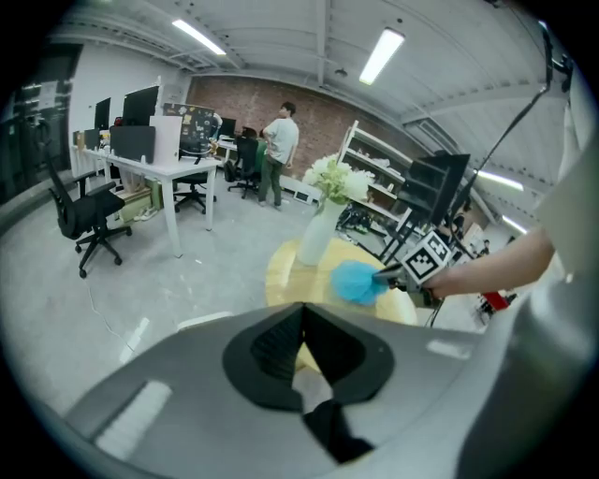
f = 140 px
Between pixel x=270, y=115 and the person seen at x=281, y=140, the more distant from the lens is pixel x=270, y=115.
In this image, the depth of pixel x=182, y=267 is roughly 3.1 ft.
Pixel x=196, y=297 appears at a camera distance of 2.7 ft.
In this image, the depth of pixel x=322, y=261 is roughly 1.7 ft.
Of pixel x=345, y=107 and pixel x=355, y=254, the one in front from the camera's view is pixel x=355, y=254.
Pixel x=387, y=146 appears at a camera distance of 7.5 ft.
As the crow flies, pixel x=182, y=267 to the person seen at x=281, y=140 is 6.3 ft.
